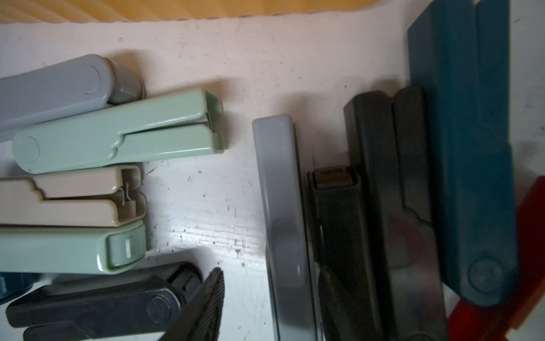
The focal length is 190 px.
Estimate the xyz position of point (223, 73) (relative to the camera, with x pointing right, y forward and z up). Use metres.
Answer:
(-0.033, 0.133, 0.062)

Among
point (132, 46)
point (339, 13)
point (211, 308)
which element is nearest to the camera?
point (211, 308)

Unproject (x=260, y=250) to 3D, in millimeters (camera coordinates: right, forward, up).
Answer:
(-8, 136, -54)

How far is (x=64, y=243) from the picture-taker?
4.80 inches

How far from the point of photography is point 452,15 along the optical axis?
0.295 ft

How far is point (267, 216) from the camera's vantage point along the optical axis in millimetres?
95

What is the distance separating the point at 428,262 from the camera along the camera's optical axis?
0.312 ft

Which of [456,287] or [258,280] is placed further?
[258,280]

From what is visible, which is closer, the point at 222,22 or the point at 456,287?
the point at 456,287

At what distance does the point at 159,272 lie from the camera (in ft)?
0.44

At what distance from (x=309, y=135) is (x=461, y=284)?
105 mm

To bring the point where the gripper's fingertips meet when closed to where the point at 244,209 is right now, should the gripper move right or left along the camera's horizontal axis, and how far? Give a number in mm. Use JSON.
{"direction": "left", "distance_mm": 20}

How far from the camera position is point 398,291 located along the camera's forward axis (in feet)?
0.32

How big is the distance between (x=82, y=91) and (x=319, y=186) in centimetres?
15.5

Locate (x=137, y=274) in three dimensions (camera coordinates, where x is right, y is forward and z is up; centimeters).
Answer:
(-9.8, 14.0, -7.3)

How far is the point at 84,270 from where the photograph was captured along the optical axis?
0.12 meters

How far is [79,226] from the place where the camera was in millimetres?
127

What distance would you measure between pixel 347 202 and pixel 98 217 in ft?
0.50

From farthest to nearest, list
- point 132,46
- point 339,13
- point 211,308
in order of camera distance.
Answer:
1. point 132,46
2. point 339,13
3. point 211,308

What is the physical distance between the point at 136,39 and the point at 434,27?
188 mm

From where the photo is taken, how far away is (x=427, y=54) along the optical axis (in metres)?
0.10

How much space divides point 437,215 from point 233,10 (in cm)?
15.9

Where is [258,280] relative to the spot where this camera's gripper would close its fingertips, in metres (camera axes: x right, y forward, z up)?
(-0.010, 0.042, -0.024)

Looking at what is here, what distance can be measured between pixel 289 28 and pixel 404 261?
14.3 cm

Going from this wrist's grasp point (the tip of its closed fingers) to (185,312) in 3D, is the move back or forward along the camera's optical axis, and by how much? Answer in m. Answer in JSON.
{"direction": "back", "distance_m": 0.029}

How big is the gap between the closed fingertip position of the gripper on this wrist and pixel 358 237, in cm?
4.7
